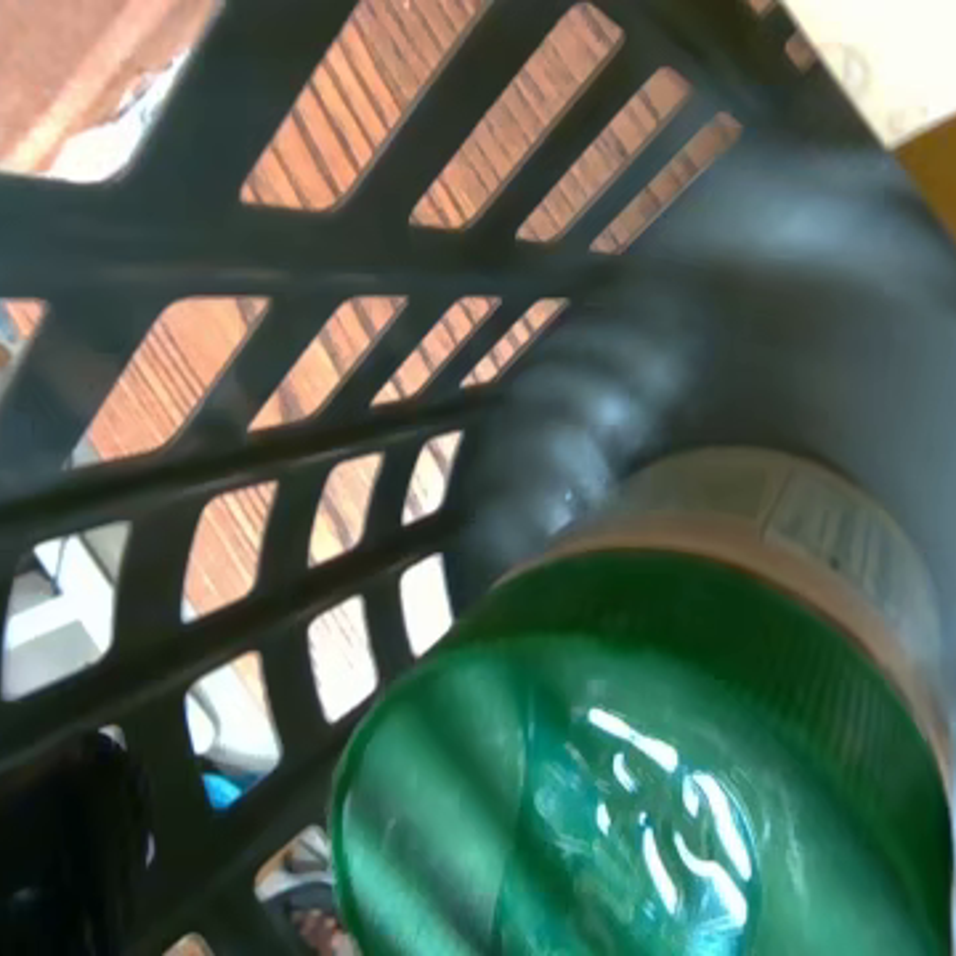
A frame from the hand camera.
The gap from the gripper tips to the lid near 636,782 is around 0.6 in.
